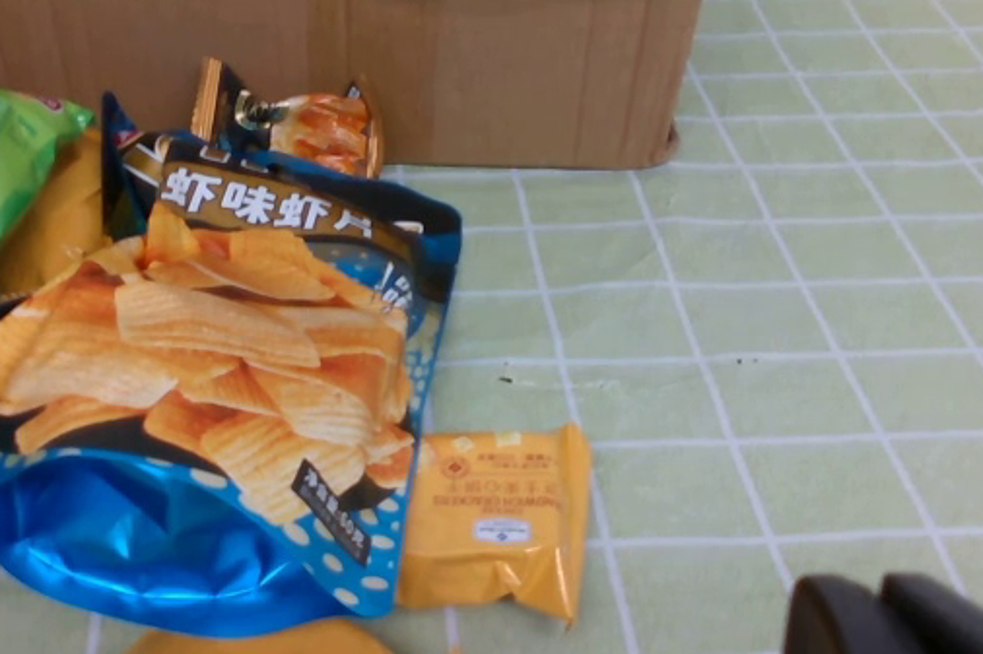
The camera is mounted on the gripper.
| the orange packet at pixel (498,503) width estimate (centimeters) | 5 |
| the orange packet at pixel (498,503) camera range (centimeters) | 32 |
